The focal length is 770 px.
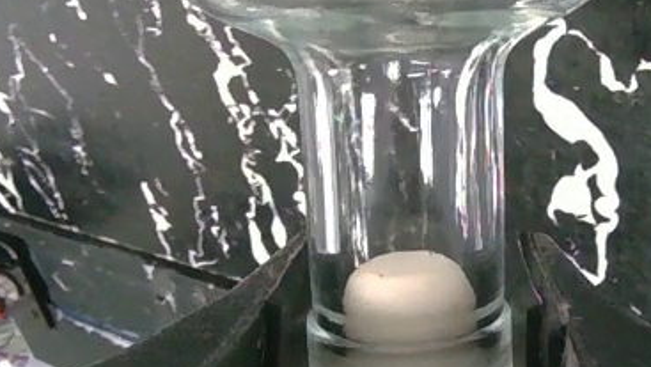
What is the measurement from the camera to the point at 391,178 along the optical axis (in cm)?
11.1

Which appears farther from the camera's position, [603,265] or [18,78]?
[18,78]

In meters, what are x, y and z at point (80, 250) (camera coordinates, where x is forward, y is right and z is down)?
(0.458, -0.133, 0.037)

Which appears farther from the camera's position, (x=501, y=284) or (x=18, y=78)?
(x=18, y=78)

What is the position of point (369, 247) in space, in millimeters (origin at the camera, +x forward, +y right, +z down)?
(113, 7, 9)

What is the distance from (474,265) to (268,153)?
202mm

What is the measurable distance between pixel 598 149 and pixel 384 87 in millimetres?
131

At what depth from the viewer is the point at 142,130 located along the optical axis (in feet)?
1.167

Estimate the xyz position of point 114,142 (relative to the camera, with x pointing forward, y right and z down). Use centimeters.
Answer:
(37.4, -9.4, -1.9)

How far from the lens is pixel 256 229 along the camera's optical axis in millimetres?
342

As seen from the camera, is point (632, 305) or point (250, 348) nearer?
point (250, 348)

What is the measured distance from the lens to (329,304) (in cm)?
11.8

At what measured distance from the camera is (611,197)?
0.221m

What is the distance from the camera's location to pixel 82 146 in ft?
1.292

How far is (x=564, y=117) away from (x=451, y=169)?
0.120 m

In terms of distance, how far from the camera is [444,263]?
112 millimetres

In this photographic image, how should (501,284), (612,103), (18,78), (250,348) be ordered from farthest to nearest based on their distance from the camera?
(18,78)
(612,103)
(501,284)
(250,348)

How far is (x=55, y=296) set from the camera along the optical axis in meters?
0.513

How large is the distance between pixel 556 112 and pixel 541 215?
0.127ft

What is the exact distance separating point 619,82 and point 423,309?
121 millimetres

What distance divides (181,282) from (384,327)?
1.006ft

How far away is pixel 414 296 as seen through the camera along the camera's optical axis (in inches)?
4.36

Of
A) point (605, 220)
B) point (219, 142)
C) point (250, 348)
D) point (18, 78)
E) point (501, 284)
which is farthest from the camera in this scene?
point (18, 78)
